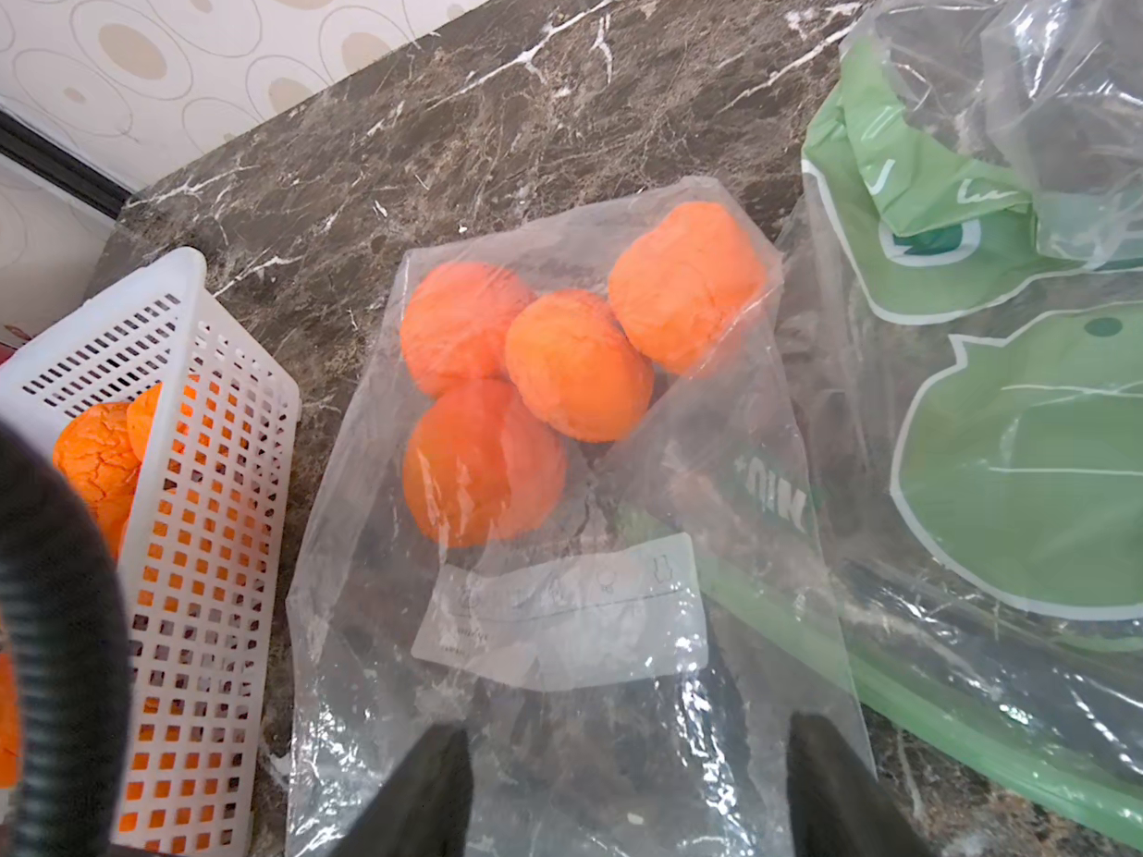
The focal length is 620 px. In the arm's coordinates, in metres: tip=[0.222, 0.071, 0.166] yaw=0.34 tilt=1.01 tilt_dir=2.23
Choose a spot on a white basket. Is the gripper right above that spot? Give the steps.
White basket: pixel (192, 298)
Where the gripper would land: (829, 745)
Gap right in the image ≈ -0.299 m
Gap up in the image ≈ 0.203 m
Image right, in the arm's axes = (cos(yaw), sin(yaw)) = (cos(0.34), sin(0.34)) = (0.943, 0.333)
Image up, in the arm's axes = (-sin(yaw), cos(yaw)) = (-0.333, 0.943)
Move = gap right × image right + gap up × image up = -0.299 × (0.943, 0.333) + 0.203 × (-0.333, 0.943) = (-0.350, 0.092) m
New position = tip + move = (0.222, 0.071) + (-0.350, 0.092) = (-0.128, 0.163) m
Distance to move = √((-0.350)² + 0.092²) = 0.362 m
Lined up (within 0.02 m)? 0.362 ≥ 0.02, so no
